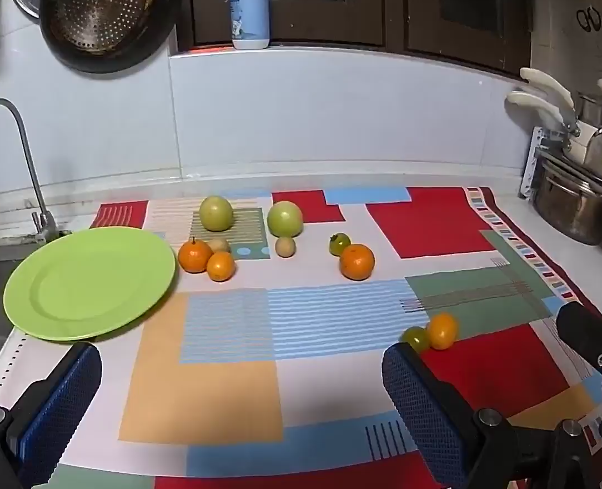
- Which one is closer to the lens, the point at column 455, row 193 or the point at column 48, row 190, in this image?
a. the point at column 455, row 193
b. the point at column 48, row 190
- b
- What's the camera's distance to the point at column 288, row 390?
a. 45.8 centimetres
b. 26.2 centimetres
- b
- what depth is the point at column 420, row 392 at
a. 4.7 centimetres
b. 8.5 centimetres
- b
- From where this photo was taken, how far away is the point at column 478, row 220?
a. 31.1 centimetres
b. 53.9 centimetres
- b
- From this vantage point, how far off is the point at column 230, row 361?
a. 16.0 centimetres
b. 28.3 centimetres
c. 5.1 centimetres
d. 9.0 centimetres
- b
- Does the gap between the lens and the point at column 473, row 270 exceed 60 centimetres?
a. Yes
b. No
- b
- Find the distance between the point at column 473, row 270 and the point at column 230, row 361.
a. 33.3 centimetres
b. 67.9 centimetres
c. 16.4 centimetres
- a
